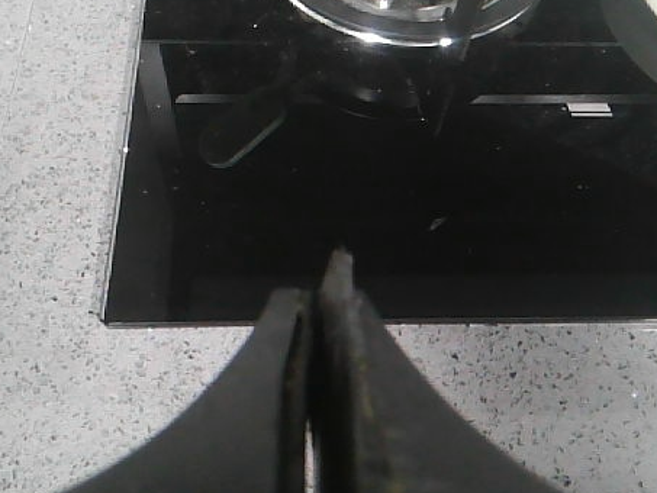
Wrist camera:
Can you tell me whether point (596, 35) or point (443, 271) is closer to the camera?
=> Point (443, 271)
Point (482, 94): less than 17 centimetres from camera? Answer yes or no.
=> No
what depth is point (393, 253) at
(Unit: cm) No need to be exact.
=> 32 centimetres
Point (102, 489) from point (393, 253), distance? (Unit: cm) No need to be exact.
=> 26 centimetres
